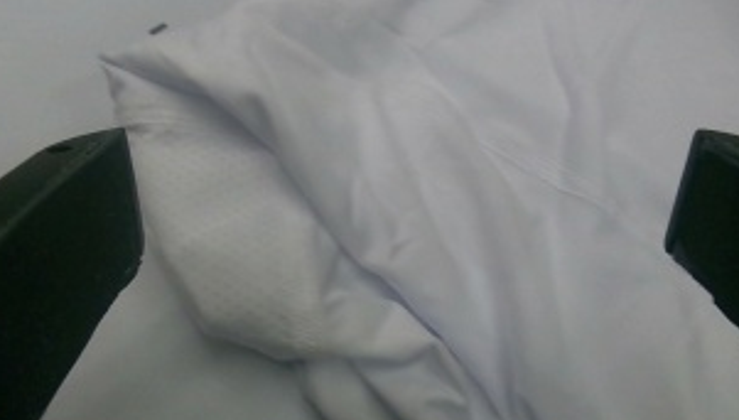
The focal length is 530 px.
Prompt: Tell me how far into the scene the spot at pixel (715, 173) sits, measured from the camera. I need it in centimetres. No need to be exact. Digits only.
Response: 8

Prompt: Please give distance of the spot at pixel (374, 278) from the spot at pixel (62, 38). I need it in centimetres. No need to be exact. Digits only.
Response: 12

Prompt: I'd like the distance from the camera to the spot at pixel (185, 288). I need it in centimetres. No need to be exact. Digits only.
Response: 12

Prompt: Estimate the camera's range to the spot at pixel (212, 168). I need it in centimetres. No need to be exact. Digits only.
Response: 13

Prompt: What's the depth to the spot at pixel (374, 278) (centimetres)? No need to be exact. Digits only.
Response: 13

